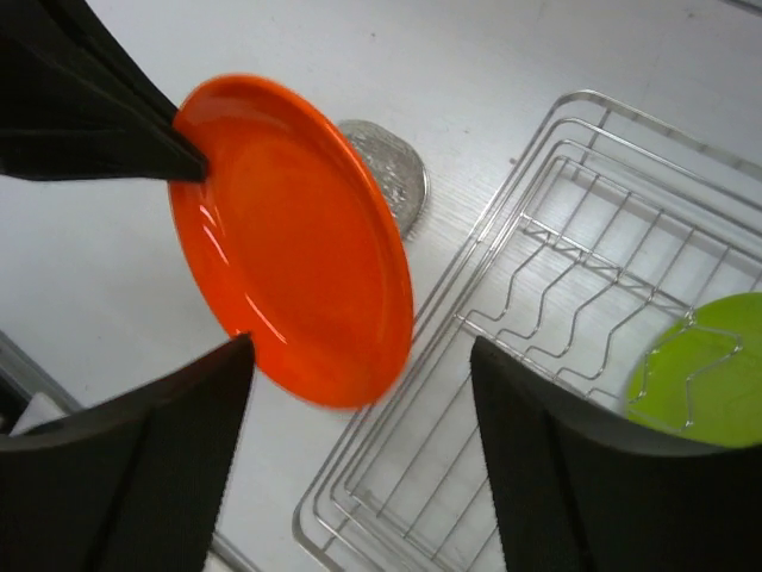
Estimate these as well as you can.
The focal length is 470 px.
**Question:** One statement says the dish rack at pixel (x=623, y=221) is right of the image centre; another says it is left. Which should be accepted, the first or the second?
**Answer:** The first

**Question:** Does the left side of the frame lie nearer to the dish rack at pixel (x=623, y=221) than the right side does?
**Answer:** No

